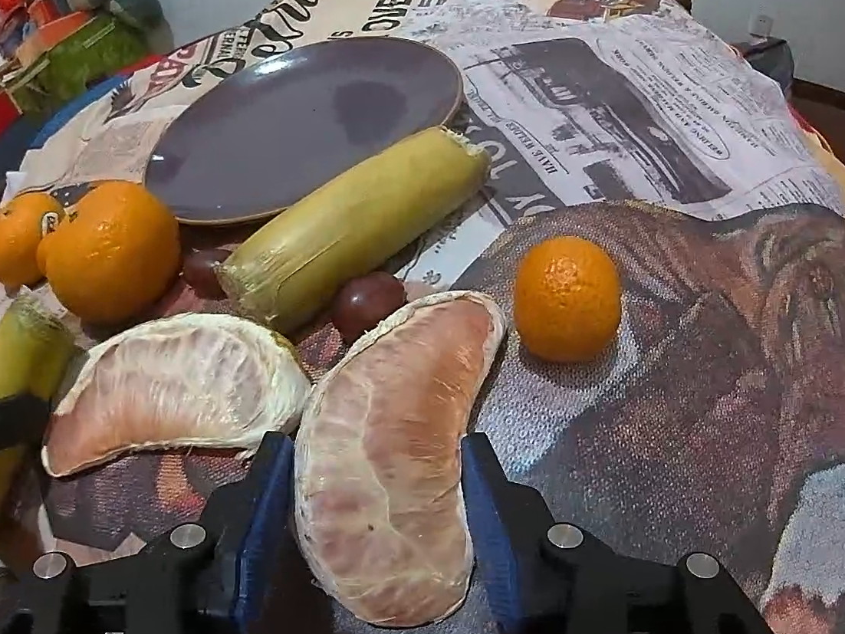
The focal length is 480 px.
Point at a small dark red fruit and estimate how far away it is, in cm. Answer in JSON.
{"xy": [366, 299], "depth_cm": 15.4}
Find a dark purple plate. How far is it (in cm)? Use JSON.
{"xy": [297, 119], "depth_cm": 26.4}
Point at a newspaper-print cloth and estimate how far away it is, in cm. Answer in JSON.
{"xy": [600, 98], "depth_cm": 22.3}
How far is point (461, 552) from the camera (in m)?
0.102
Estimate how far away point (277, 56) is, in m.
0.302
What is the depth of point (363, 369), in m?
0.123
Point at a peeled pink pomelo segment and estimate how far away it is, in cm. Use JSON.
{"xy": [383, 534], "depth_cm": 10.1}
